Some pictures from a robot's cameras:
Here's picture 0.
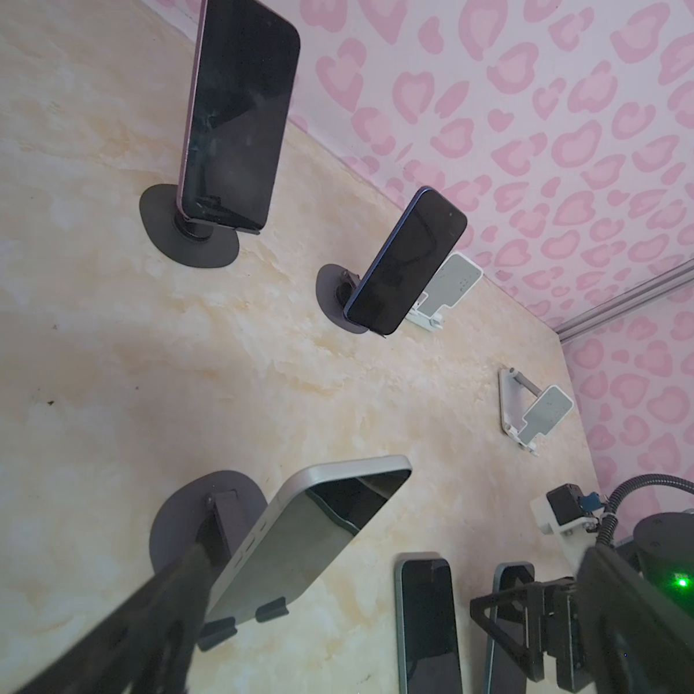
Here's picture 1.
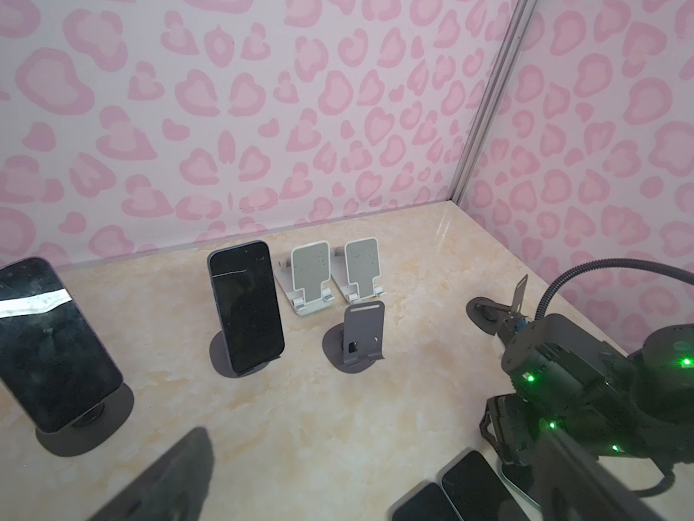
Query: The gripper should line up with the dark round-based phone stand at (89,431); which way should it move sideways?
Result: left
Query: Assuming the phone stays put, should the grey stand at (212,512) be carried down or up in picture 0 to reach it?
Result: up
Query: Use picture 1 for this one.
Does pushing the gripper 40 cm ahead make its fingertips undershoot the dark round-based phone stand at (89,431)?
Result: no
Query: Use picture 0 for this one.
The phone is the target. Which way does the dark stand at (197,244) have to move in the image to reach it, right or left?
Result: right
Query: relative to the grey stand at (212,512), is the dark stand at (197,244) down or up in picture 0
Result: up
